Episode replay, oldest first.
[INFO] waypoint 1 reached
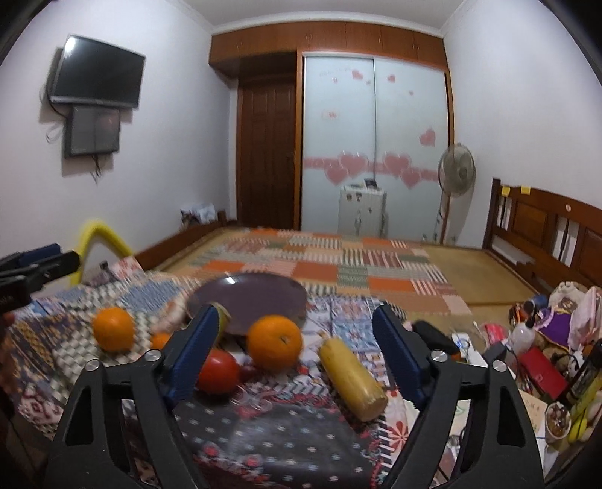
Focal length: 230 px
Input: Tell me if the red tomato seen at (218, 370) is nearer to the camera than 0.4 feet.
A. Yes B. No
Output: B.
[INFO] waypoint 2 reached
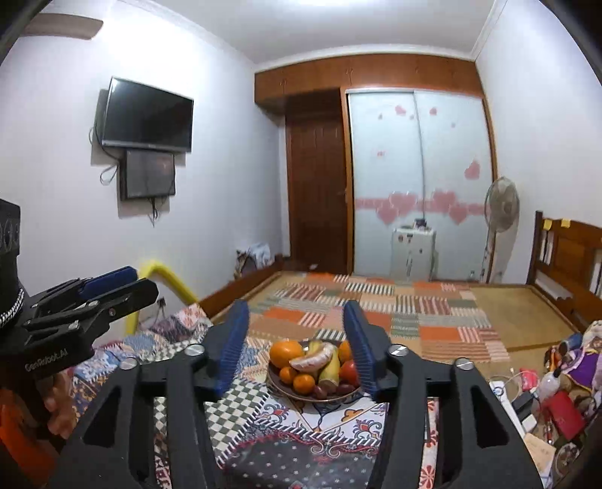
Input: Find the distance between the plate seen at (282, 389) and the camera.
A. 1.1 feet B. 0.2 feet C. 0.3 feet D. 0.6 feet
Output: A.
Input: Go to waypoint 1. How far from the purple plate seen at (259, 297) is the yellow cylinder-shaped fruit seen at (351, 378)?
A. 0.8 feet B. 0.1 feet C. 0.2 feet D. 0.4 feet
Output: A.
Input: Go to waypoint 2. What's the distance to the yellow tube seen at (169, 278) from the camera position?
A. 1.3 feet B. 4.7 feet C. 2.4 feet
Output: B.
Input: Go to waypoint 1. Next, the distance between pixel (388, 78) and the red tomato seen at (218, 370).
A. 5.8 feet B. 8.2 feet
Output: B.
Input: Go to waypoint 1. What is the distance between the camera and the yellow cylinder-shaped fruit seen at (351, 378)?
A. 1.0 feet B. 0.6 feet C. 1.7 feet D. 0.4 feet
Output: B.
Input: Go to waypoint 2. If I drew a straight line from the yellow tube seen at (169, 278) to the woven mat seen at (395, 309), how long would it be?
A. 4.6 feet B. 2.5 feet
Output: A.
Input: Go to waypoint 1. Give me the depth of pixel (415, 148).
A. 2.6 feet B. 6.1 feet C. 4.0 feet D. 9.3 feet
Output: B.
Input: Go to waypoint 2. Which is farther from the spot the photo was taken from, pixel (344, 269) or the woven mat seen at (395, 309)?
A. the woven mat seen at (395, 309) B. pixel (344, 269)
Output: B.
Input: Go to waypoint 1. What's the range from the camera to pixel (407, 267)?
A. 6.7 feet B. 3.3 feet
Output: B.
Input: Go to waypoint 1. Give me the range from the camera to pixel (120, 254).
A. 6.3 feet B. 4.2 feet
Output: B.
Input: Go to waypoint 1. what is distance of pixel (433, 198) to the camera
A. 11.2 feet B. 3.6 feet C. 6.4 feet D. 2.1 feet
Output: C.
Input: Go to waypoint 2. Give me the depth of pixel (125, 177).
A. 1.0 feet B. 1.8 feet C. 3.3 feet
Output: C.
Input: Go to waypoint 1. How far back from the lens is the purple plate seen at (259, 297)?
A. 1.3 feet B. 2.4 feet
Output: A.
